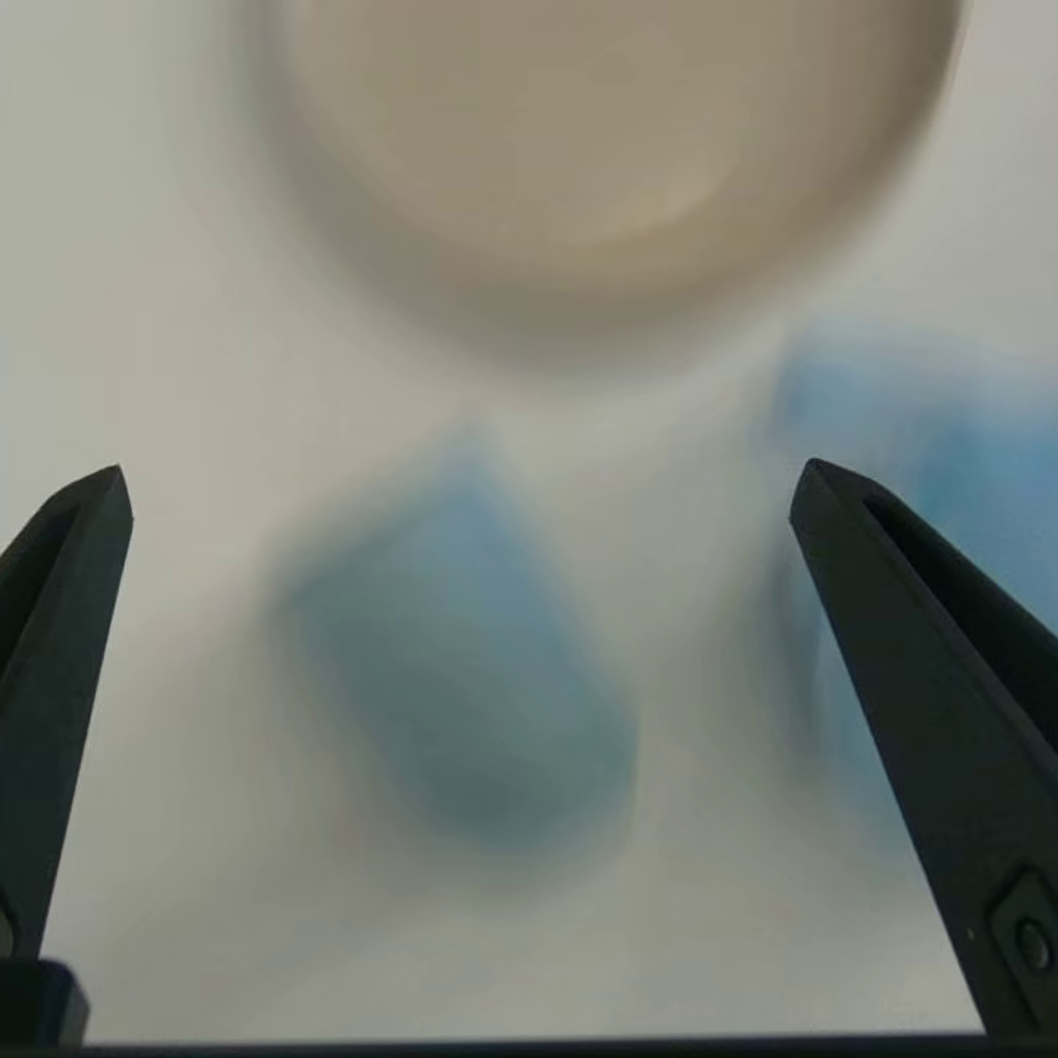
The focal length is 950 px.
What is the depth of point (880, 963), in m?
0.312
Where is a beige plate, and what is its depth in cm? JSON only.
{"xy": [625, 144], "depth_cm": 30.1}
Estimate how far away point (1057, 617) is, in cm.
31.0
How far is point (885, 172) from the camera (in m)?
0.304
